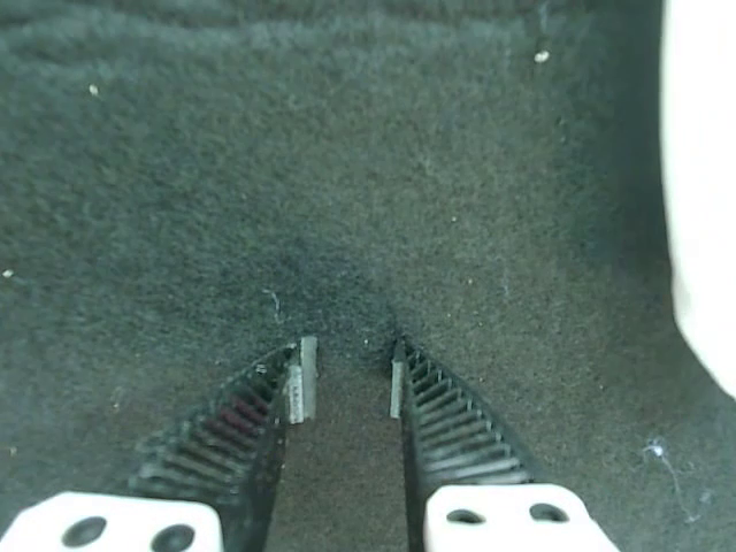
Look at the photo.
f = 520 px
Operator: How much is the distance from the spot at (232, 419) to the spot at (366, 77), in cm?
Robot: 8.9
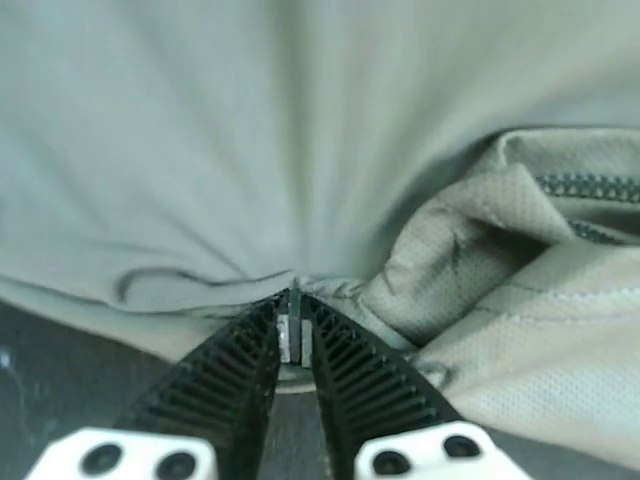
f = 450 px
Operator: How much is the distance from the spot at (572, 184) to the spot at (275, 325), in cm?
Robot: 8.2
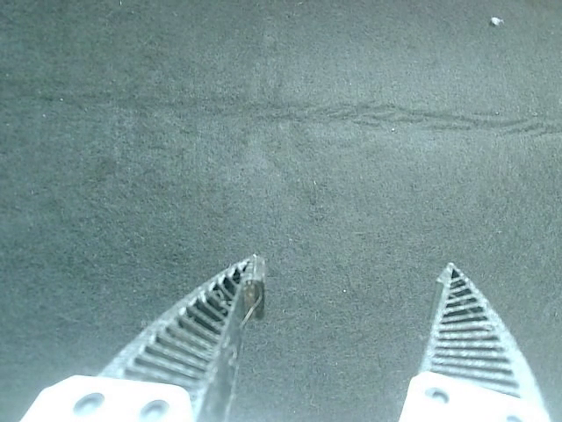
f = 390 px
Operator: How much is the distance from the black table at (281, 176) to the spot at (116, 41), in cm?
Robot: 11.2
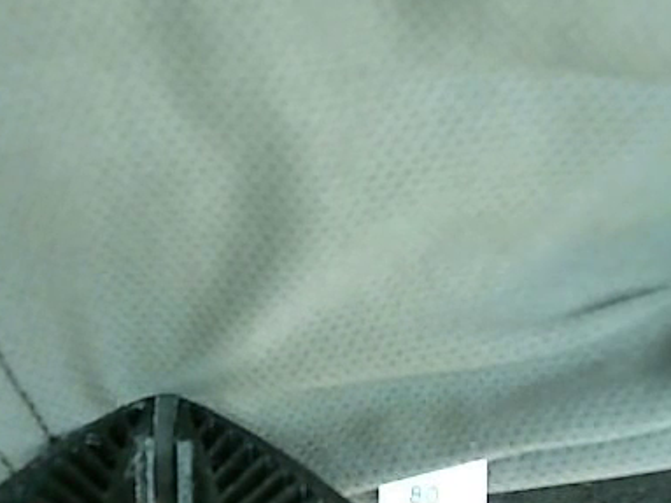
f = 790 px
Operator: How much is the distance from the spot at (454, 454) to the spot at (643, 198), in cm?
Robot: 5.0
